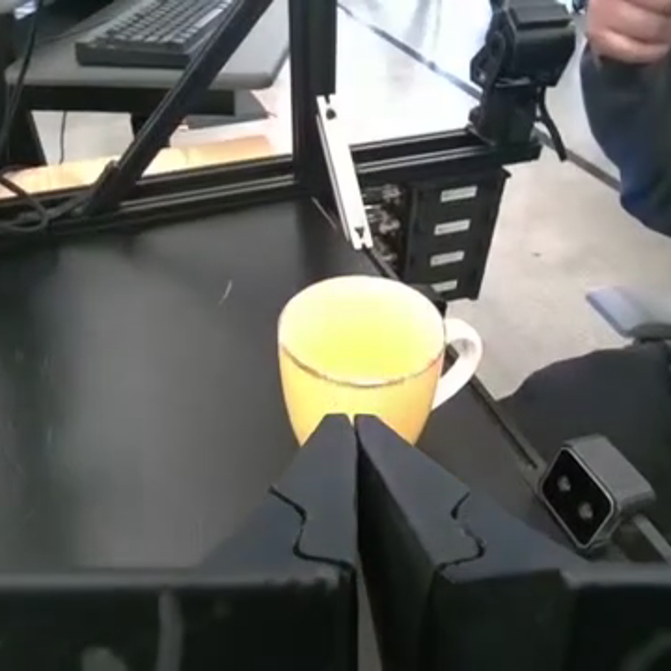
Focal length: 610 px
Is the handle @ (465,338) sitting left or right of the fingertips?
Answer:
The answer is right.
Estimate how far from the lens the handle @ (465,338) is.
Answer:
It's about 34.1 cm away.
